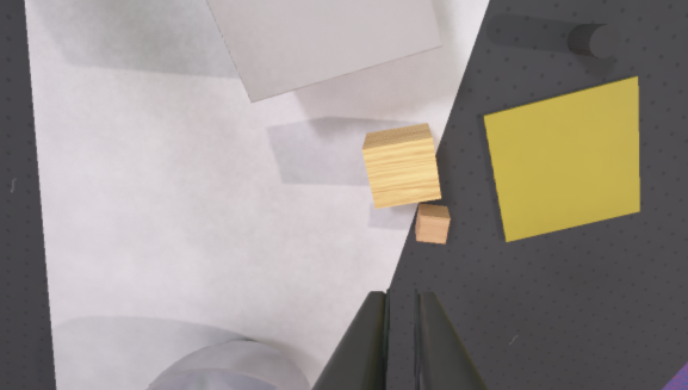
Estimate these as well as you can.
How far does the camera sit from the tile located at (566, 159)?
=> 233 millimeters or so.
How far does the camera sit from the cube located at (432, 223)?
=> 248 millimeters or so.
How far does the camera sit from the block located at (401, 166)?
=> 218 millimeters or so.
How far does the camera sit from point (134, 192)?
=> 291 millimeters or so.
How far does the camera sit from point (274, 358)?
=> 296 millimeters or so.
